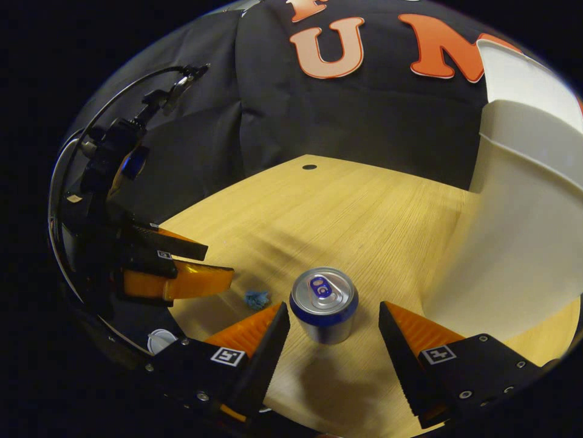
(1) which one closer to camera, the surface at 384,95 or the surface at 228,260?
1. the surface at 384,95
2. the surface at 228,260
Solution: 2.
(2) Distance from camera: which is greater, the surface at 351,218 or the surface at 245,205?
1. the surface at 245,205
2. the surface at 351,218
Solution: 1.
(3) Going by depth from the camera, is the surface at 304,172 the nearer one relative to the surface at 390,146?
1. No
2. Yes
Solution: 1.
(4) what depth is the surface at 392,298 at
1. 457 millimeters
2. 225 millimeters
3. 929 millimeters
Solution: 2.
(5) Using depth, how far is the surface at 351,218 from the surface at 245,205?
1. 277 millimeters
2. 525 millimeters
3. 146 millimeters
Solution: 1.
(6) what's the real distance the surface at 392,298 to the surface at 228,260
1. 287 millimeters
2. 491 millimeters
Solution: 1.
